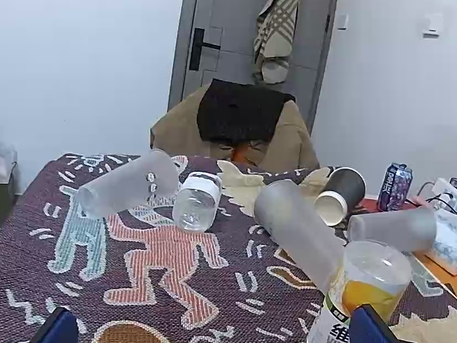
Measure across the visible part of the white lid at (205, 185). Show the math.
Physical span ~ 6.1 cm
Opposite edges: (186, 178), (221, 191)
Span in the image = sqrt((221 - 186)**2 + (191 - 178)**2) = 37 px
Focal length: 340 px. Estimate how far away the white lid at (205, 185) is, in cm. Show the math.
Distance from the camera = focal length * physical span / span in the image = 340 * 6.1 / 37 = 56.1 cm
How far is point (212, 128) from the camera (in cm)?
118.2
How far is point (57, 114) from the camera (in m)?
1.703
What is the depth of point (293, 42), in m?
1.769
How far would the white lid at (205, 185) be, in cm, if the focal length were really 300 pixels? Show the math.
Distance from the camera = focal length * physical span / span in the image = 300 * 6.1 / 37 = 49.5 cm
